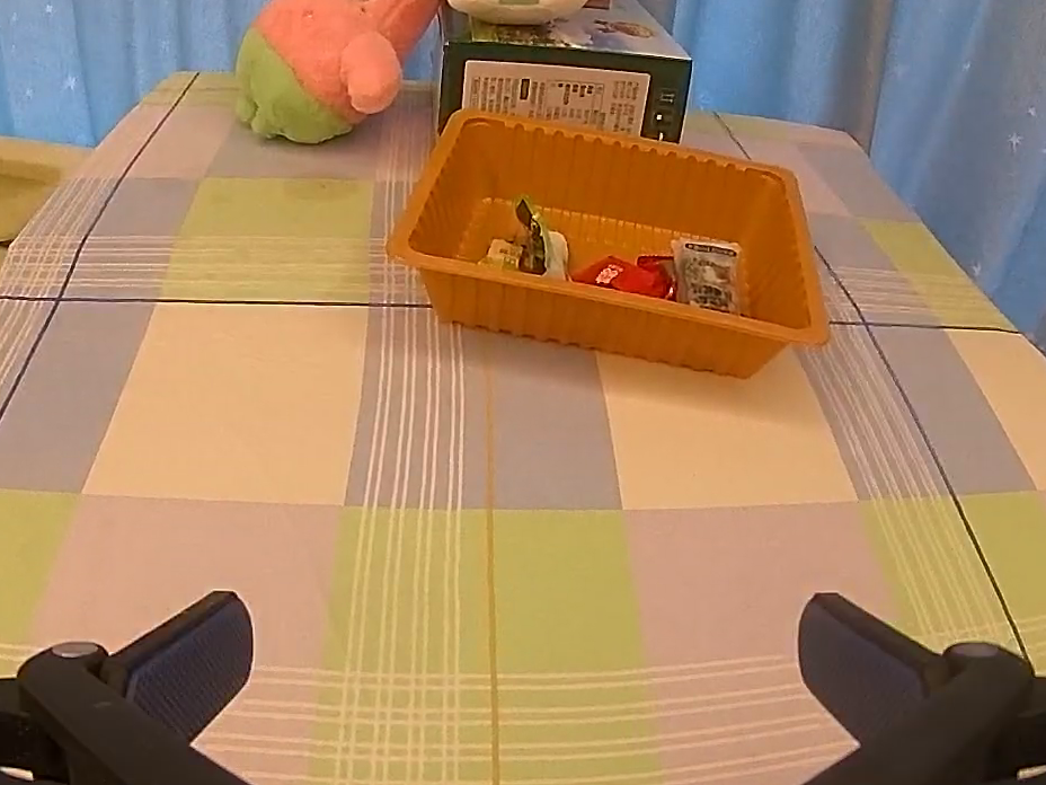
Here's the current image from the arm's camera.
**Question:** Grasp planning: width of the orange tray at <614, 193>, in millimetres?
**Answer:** 272 mm

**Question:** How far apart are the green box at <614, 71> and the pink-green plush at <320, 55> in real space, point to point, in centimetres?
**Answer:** 25.0 cm

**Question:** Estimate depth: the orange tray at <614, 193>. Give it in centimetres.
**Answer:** 64.9 cm

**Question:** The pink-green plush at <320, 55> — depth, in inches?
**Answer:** 26.2 in

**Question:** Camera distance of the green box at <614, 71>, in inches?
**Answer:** 25.4 in

